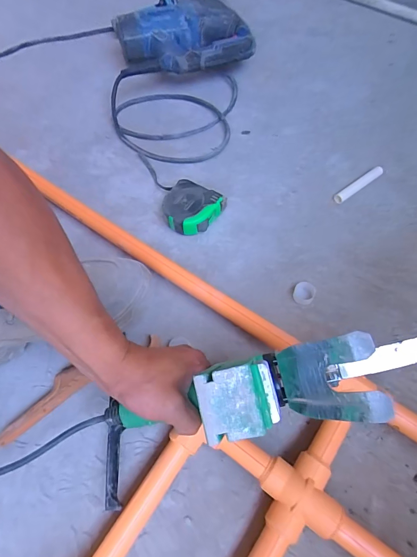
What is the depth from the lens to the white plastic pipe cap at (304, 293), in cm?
47.1
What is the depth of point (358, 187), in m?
0.553
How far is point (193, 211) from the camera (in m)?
0.524
